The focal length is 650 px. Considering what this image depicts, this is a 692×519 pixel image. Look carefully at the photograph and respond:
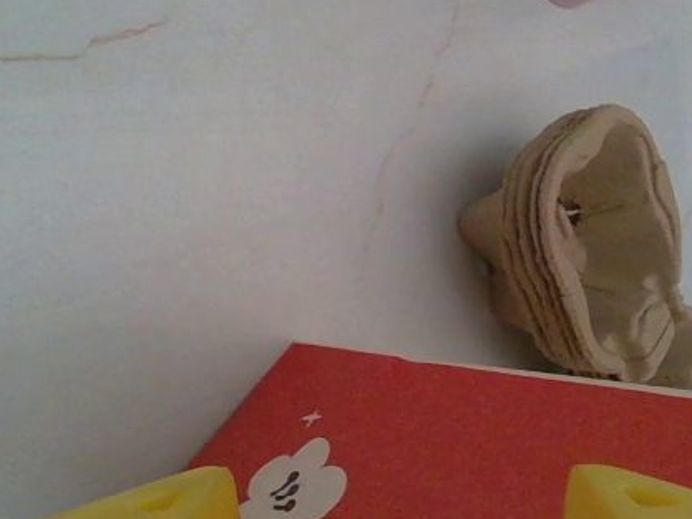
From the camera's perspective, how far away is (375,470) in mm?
176

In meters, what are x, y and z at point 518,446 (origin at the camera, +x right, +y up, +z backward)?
(0.043, -0.046, -0.159)

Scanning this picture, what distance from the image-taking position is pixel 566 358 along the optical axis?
0.264 metres

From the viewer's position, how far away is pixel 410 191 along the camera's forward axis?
0.925 ft

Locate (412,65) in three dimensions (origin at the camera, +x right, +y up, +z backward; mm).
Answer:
(29, 85, -284)

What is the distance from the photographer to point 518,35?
1.091 feet

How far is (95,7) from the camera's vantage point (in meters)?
0.201

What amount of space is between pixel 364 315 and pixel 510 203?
0.073 m

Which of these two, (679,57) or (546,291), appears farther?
(679,57)

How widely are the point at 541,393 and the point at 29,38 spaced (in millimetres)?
173

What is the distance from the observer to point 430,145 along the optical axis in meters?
0.290

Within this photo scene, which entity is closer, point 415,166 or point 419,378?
point 419,378

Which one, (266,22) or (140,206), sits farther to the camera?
(266,22)

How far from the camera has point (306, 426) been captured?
0.204 m

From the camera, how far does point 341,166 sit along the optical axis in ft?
0.848

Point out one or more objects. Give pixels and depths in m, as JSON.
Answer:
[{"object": "red bag", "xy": [506, 456], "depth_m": 0.158}]

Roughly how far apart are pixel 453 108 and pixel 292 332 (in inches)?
5.20

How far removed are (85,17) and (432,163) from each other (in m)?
0.151
